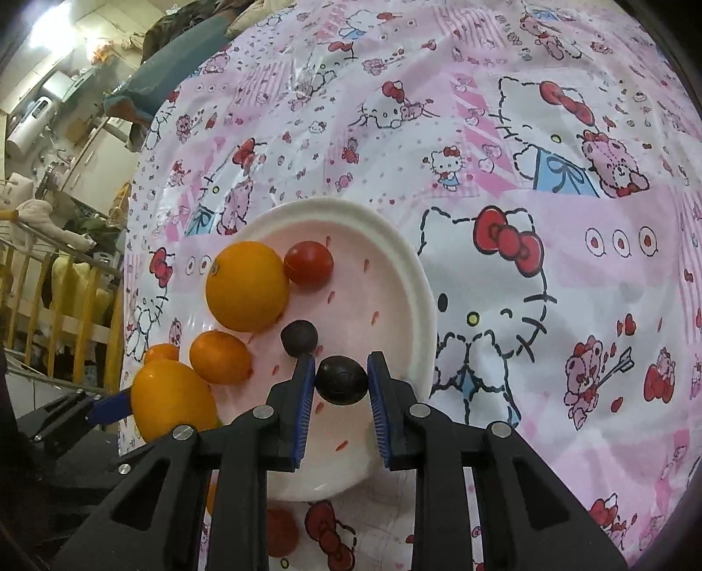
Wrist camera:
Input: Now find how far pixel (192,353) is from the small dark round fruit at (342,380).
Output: 11.8 centimeters
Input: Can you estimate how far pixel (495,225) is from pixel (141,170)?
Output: 49.5 centimeters
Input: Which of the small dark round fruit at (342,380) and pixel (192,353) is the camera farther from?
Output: Pixel (192,353)
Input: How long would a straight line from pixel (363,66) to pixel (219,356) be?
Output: 32.9 centimeters
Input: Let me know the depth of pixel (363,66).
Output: 23.0 centimeters
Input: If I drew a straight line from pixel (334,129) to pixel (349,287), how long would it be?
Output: 14.2 centimeters
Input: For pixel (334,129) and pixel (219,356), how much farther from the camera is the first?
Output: 3.8 centimeters
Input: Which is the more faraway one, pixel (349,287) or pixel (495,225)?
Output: Pixel (349,287)
